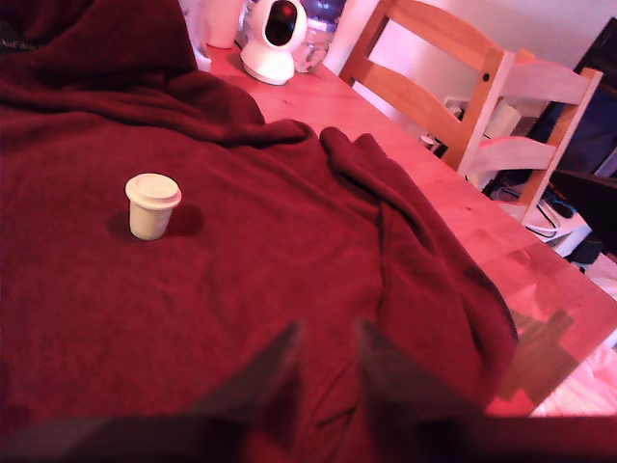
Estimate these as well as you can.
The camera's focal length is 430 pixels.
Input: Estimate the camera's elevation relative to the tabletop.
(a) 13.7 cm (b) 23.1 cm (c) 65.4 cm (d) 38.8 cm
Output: (b)
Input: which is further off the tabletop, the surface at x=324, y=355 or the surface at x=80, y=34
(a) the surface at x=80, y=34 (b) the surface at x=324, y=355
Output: (a)
